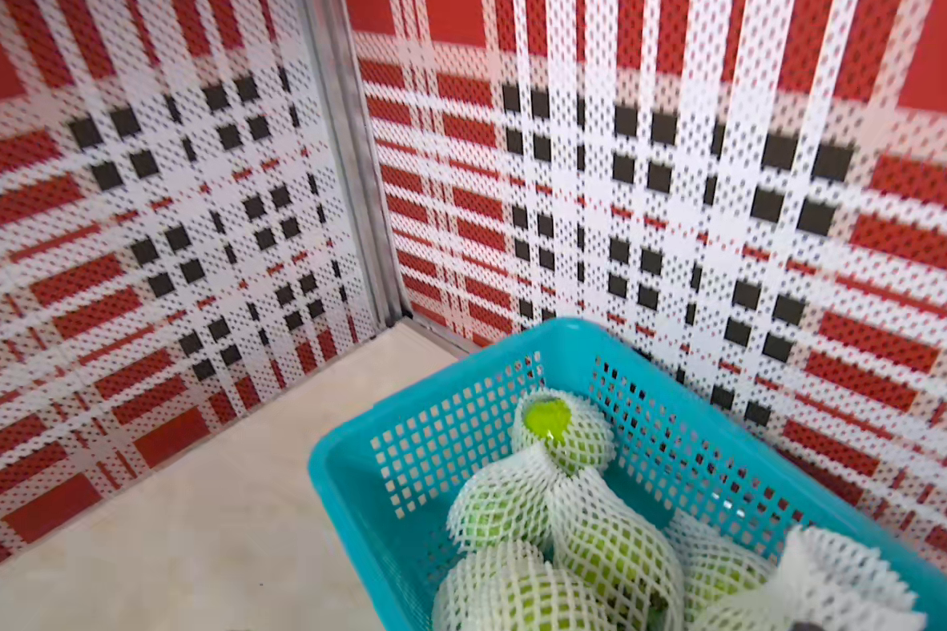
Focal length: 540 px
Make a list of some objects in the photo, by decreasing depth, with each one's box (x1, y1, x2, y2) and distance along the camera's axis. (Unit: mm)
1. green fruit in white net: [511, 389, 615, 472]; 425 mm
2. green fruit in white net: [447, 445, 565, 551]; 387 mm
3. green fruit in white net: [667, 511, 774, 627]; 349 mm

